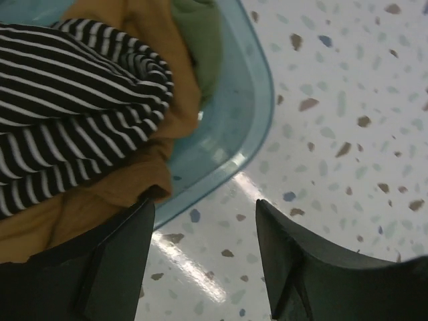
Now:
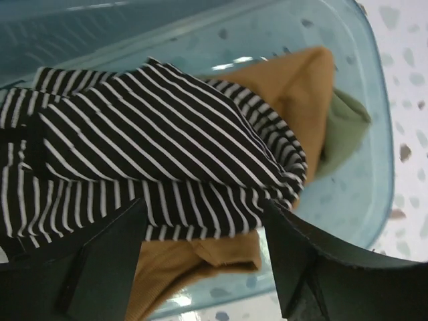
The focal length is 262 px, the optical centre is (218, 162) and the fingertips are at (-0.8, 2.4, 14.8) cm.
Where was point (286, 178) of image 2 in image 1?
[144, 88]
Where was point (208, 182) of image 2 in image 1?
[67, 118]
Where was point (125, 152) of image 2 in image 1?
out of view
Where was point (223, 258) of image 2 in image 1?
[131, 195]
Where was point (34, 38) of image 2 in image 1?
out of view
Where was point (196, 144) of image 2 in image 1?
[32, 84]
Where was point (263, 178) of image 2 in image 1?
[118, 96]
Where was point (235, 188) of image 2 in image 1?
[96, 115]
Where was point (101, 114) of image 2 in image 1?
out of view
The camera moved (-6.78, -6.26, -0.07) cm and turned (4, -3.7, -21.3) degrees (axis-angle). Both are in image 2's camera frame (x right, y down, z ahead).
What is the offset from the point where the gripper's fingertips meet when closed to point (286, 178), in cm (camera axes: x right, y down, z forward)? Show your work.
Same point in image 1: (144, 88)
Lens distortion: small
Without the rotation = (144, 88) rotated by (-4, 3.7, 21.3) degrees = (190, 90)
Disparity in x = 190 - 286 = -96 px
Pixels from centre = 190 - 218 = -28 px
Depth = (focal length * move right - pixels from centre * move ahead) / disparity = (262 * (-6.78) - (-28) * (-0.07)) / (-96) = (-1776.36 - 1.96) / (-96) = -1778.32 / (-96) = 18.5 cm
Right of the camera = (x - centre x) * depth / focal length = (286 - 218) * 18.5 / 262 = 4.8 cm
Down from the camera = (y - centre y) * depth / focal length = (178 - 162) * 18.5 / 262 = 1.1 cm
From the fingertips = (right, down, depth) - fingertips = (4.8, 1.1, 18.5) - (-0.8, 2.4, 14.8) = (5.6, -1.3, 3.7) cm
Between the fingers? no
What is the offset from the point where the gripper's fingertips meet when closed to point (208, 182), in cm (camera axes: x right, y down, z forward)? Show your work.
Same point in image 1: (67, 118)
Lens distortion: small
Without the rotation = (67, 118) rotated by (-4, 3.7, 21.3) degrees = (112, 91)
Disparity in x = 112 - 208 = -96 px
Pixels from centre = 112 - 218 = -106 px
Depth = (focal length * move right - pixels from centre * move ahead) / disparity = (262 * (-6.78) - (-106) * (-0.07)) / (-96) = (-1776.36 - 7.42) / (-96) = -1783.78 / (-96) = 18.6 cm
Right of the camera = (x - centre x) * depth / focal length = (208 - 218) * 18.6 / 262 = -0.7 cm
Down from the camera = (y - centre y) * depth / focal length = (182 - 162) * 18.6 / 262 = 1.4 cm
From the fingertips = (right, down, depth) - fingertips = (-0.7, 1.4, 18.6) - (-0.8, 2.4, 14.8) = (0.1, -1.0, 3.8) cm
Between the fingers? no
